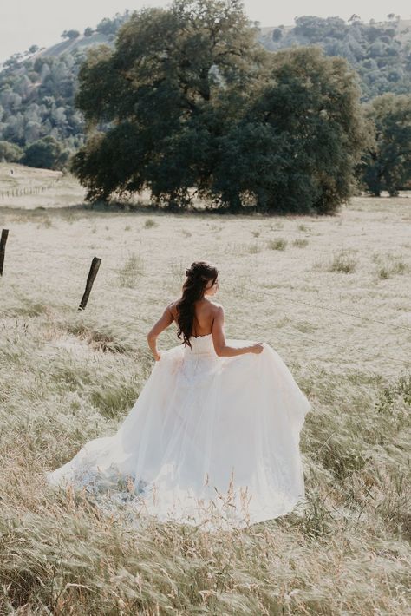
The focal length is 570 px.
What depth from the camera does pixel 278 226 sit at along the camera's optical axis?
28219 millimetres

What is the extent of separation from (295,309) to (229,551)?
8400 millimetres

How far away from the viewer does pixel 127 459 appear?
4.94 metres

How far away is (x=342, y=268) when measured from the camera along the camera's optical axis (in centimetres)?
1609

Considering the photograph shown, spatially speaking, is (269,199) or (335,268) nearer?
(335,268)

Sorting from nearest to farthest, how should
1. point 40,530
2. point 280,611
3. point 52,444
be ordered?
point 280,611 < point 40,530 < point 52,444

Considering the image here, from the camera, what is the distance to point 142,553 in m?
3.51

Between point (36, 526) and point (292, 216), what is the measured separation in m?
34.2

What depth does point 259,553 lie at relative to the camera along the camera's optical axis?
351 centimetres

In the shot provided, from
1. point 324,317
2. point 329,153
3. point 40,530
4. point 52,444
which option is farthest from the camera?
point 329,153

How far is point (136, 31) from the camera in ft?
128

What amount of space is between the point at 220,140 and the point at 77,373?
105 ft

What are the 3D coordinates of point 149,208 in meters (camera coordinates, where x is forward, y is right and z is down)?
(39.91, -3.93, -6.98)

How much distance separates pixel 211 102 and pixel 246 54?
448cm

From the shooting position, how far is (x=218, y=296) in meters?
12.6

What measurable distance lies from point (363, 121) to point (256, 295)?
3169cm

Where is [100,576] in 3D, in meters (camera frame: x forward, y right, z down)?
(3.35, -0.62, 1.59)

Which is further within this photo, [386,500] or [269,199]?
[269,199]

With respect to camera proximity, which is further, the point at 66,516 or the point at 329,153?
the point at 329,153

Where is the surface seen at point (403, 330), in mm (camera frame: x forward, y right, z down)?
(10070, 3514, 392)

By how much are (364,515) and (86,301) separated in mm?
7728

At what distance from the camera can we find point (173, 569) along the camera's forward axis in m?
3.35

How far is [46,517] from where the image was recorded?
3.82 metres
